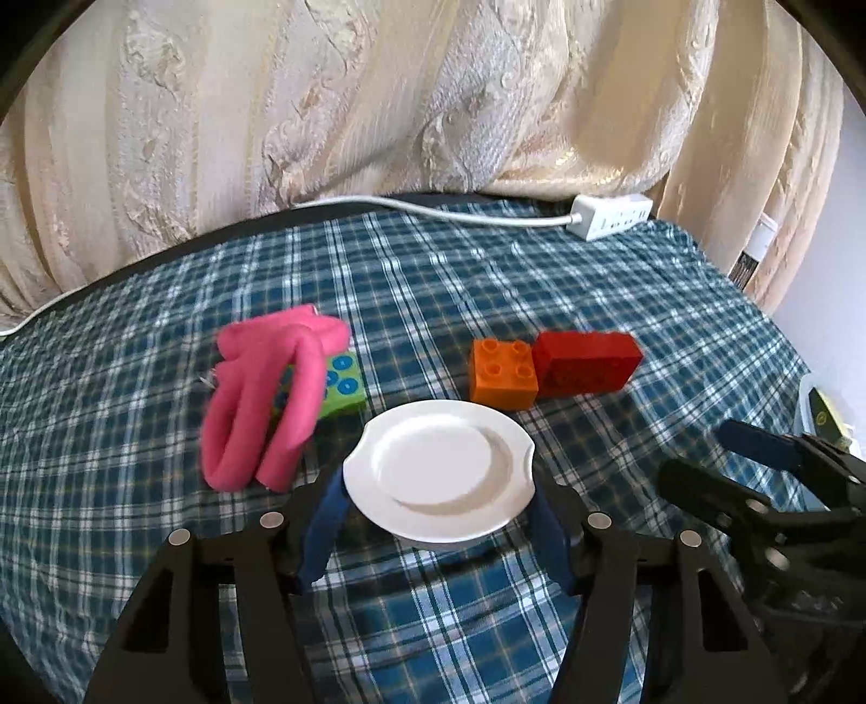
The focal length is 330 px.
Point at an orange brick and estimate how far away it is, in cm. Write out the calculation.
Pixel: (504, 374)
Opposite edges: (469, 375), (536, 375)
Size in the image = 536 − 469 = 67 px
True size ≈ 3.3 cm
Distance from the camera = focal length × true size ÷ size in the image = 330 × 3.3 ÷ 67 = 16.3 cm
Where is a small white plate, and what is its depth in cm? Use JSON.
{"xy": [439, 471], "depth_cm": 10.6}
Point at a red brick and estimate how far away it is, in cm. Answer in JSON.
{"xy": [588, 363], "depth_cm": 15.9}
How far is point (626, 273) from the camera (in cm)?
27.7
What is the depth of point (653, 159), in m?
0.243
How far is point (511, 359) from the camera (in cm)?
16.5
